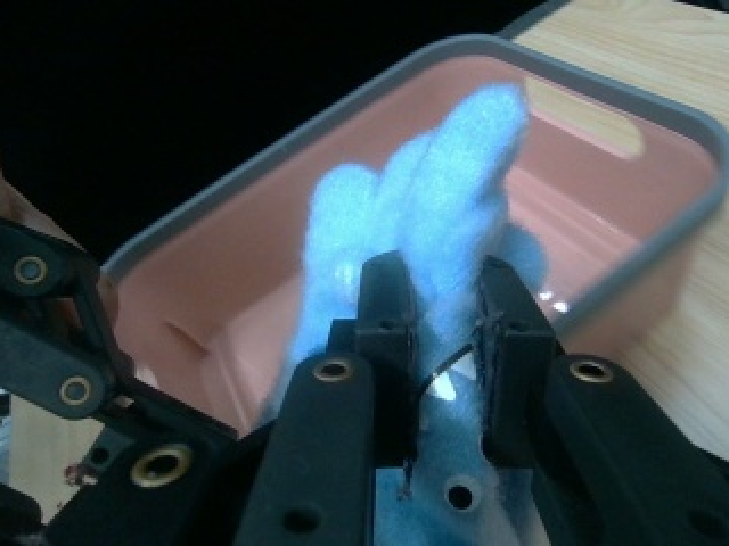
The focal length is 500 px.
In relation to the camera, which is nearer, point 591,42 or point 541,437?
point 541,437

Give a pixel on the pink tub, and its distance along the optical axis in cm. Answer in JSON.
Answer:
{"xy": [632, 171], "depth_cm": 23.9}

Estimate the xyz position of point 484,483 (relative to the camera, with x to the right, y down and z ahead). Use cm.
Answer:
(2.0, 3.5, 8.2)

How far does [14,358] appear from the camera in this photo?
0.281ft

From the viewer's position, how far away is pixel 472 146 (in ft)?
0.264

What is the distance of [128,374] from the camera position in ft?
0.325

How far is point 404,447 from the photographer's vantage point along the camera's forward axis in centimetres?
7.6

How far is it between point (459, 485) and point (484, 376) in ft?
0.063

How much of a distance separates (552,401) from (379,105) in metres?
0.266

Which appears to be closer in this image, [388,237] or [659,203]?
[388,237]

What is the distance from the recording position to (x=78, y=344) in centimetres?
9.2

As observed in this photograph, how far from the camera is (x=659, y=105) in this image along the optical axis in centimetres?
20.3

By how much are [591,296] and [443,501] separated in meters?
0.107

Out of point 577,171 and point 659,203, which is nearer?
point 659,203

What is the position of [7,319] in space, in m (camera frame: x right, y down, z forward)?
(-0.059, 0.008, 0.085)

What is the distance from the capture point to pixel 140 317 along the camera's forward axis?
28.8 cm

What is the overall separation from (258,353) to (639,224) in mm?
233

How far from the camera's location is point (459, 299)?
0.296 ft
